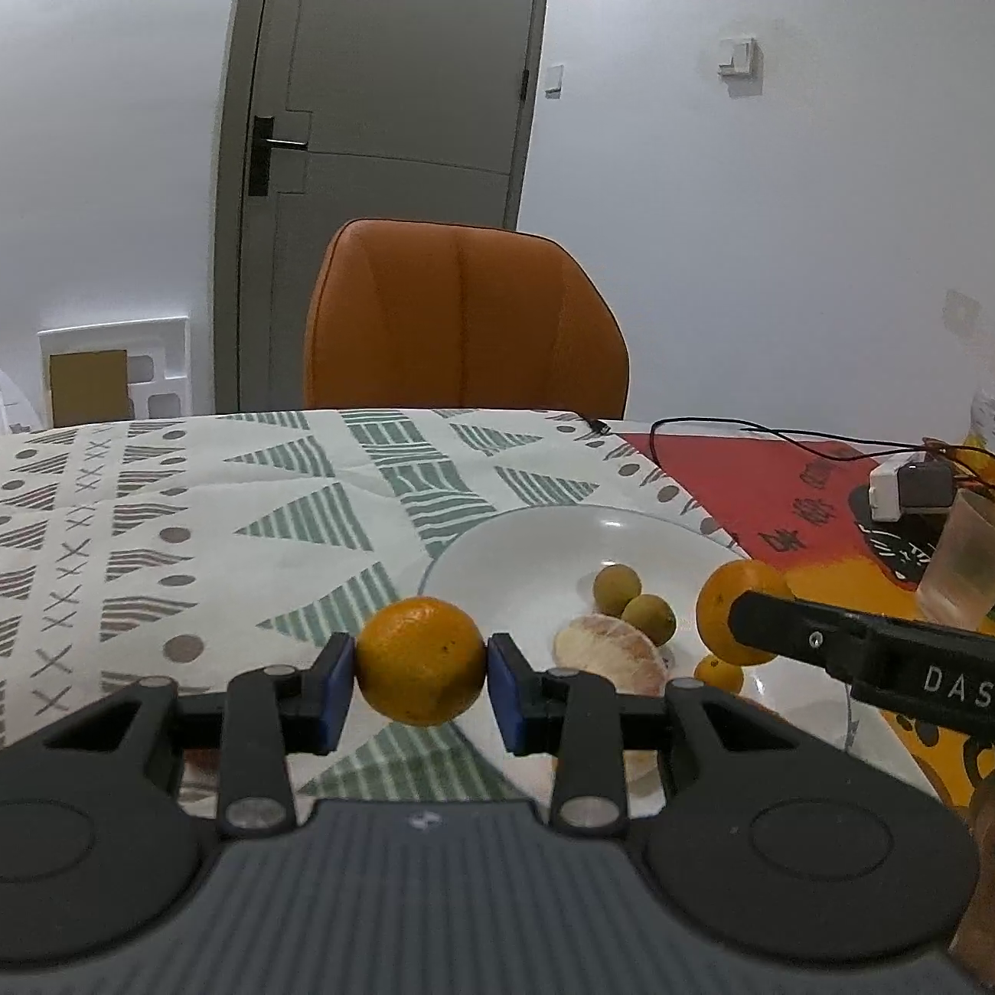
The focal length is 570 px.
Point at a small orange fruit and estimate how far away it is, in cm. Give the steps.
Location: (419, 650)
Opposite edges: (420, 596), (420, 725)
Apparent span = 725 - 596 = 129 px
Actual span ~ 3.2 cm
Distance = focal length * actual span / apparent span = 570 * 3.2 / 129 = 14.1 cm
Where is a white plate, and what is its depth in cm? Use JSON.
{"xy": [520, 572], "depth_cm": 28.9}
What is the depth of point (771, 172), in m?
0.736
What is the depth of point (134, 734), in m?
0.072
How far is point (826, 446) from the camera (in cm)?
62.4
